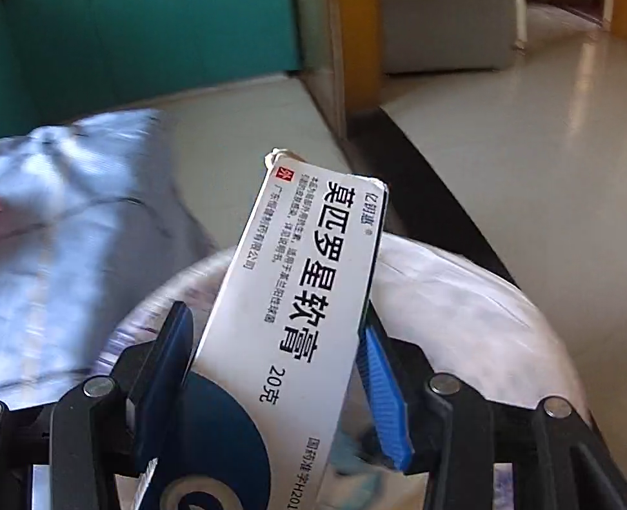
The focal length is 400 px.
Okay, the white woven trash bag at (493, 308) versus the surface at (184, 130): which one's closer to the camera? the white woven trash bag at (493, 308)
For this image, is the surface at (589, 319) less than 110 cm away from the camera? yes
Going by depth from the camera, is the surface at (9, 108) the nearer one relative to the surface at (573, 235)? no
